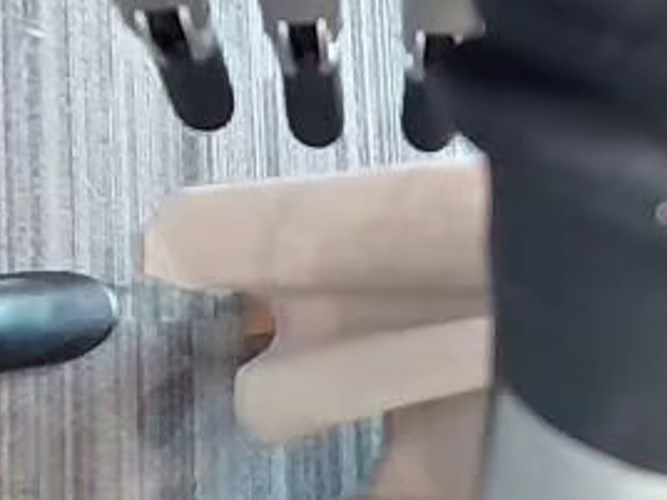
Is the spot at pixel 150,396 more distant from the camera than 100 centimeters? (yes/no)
No.

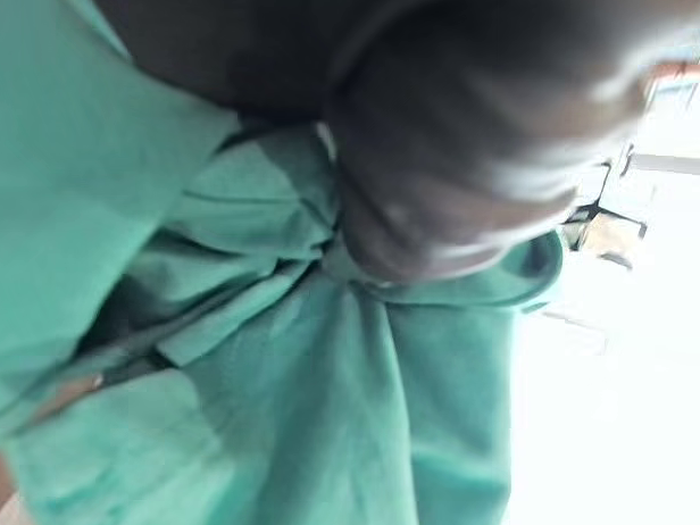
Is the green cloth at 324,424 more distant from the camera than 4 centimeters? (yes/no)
Yes.

